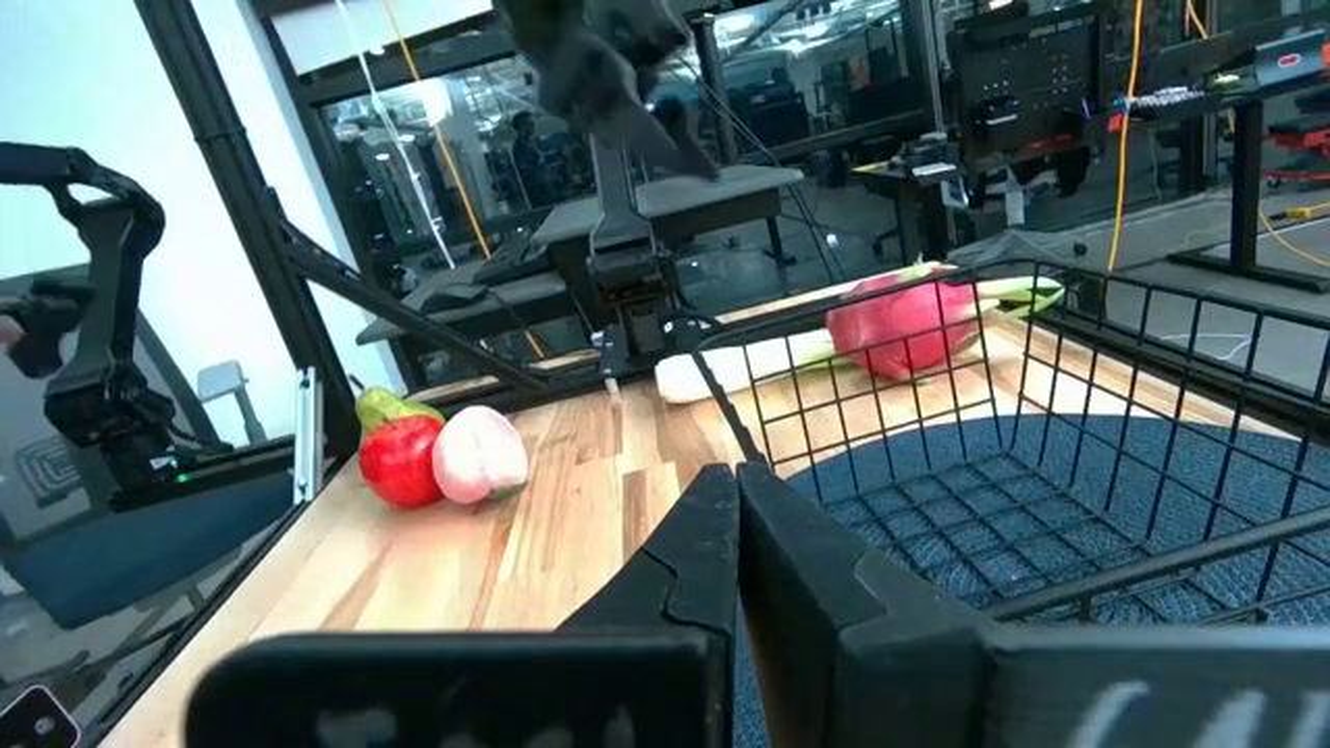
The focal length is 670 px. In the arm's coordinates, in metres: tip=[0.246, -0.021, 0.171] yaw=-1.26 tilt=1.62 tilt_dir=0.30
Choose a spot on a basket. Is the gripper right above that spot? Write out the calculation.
Basket: pixel (1083, 474)
Spot straight below the gripper: below the picture
Offset right in the picture ≈ 0.199 m
Offset up in the picture ≈ 0.267 m
Picture right, in the arm's axes = (cos(yaw), sin(yaw)) = (cos(-1.26), sin(-1.26)) = (0.306, -0.952)
Picture up, in the arm's axes = (-sin(yaw), cos(yaw)) = (0.952, 0.306)
Move = offset right × picture right + offset up × picture up = 0.199 × (0.306, -0.952) + 0.267 × (0.952, 0.306) = (0.315, -0.108) m
Target = tip + move = (0.246, -0.021) + (0.315, -0.108) = (0.561, -0.129) m
Length of the move = √(0.315² + (-0.108)²) = 0.333 m
Lined up (within 0.02 m)? 0.333 ≥ 0.02, so no
